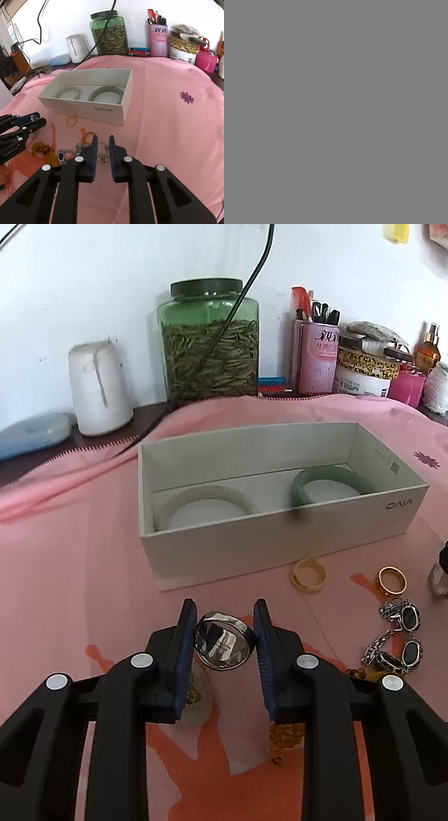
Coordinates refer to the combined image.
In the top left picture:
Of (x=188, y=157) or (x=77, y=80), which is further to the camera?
(x=77, y=80)

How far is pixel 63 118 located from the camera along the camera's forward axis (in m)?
0.197

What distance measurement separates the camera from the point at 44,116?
0.696 feet

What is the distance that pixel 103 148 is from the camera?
14.8cm

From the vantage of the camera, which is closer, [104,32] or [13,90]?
[104,32]

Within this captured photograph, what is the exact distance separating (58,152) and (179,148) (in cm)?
18.8

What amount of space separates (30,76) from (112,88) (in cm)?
57.3

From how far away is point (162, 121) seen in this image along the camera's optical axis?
15.8 centimetres

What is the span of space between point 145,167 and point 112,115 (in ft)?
0.320

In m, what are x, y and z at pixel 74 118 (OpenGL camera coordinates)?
(-0.072, -0.013, -0.192)

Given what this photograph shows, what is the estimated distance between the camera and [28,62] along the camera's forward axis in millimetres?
492

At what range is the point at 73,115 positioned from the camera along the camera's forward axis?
19.5cm

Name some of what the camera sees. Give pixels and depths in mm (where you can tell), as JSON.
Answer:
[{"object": "silver ring", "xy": [103, 153]}, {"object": "pink cloth", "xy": [173, 129], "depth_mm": 146}]

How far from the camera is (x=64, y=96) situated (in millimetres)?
241

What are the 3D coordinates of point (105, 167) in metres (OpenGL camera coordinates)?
(-0.008, -0.076, -0.130)

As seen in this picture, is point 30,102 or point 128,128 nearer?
point 128,128

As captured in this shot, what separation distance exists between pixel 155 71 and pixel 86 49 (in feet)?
0.920

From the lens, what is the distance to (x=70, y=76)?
242 millimetres
